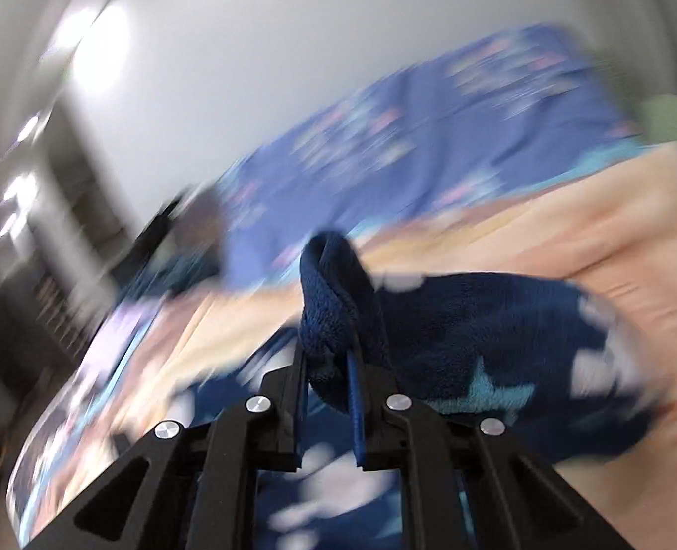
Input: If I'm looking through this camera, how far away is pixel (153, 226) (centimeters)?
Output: About 140.4 centimeters
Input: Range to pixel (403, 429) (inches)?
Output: About 2.8 inches
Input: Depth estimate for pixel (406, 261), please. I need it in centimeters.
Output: About 51.0 centimeters
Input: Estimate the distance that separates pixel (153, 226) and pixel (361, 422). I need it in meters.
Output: About 1.689 meters
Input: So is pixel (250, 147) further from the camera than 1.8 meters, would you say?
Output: No
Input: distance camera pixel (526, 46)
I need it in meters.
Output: About 0.626 meters
